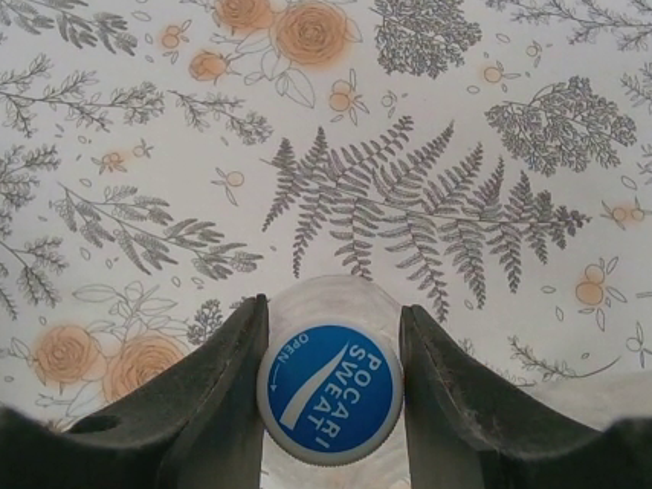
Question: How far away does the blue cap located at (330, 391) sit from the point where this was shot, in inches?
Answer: 4.6 in.

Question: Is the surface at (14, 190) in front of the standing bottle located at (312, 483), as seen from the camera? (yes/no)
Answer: No.

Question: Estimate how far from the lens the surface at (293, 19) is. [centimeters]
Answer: 32.4 cm.

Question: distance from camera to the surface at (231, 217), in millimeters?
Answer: 298 mm.

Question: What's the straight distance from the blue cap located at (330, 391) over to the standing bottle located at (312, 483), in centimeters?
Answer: 16.8 cm.

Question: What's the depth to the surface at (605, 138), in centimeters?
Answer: 30.0 cm.

